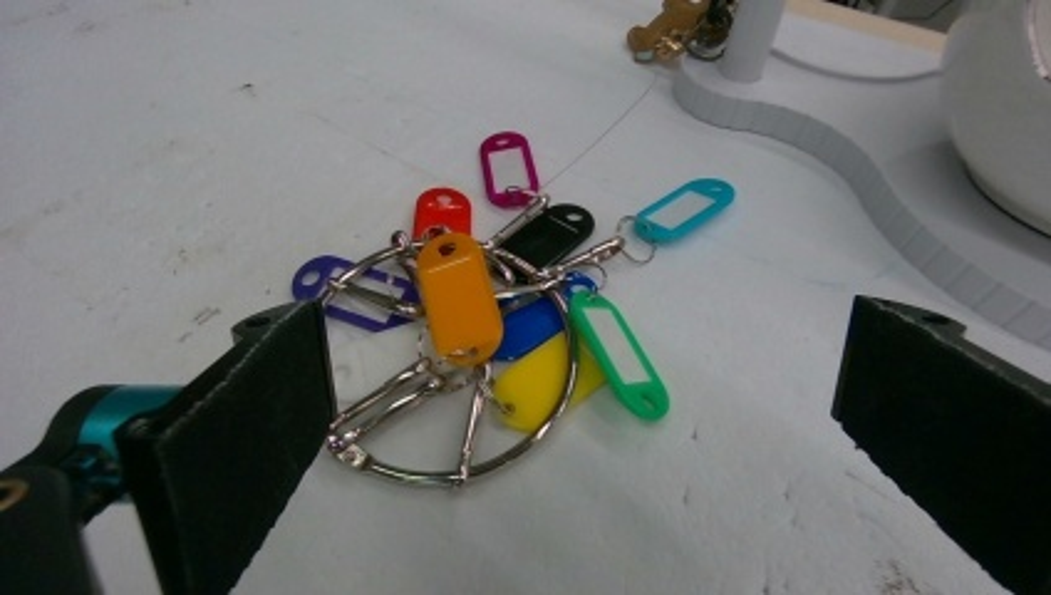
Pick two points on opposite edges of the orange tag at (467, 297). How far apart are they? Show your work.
Physical size ~ 2.3 cm
Endpoints: (422, 309), (494, 291)
Apparent size = sqrt((494 - 422)**2 + (309 - 291)**2) = 74 px
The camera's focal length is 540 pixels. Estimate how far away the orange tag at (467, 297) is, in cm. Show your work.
Distance from the camera = focal length * physical size / apparent size = 540 * 2.3 / 74 = 16.8 cm
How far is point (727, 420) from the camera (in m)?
0.162
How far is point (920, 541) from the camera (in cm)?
14.1
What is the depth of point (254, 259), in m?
0.200
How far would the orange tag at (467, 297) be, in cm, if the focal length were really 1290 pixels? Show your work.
Distance from the camera = focal length * physical size / apparent size = 1290 * 2.3 / 74 = 40.1 cm
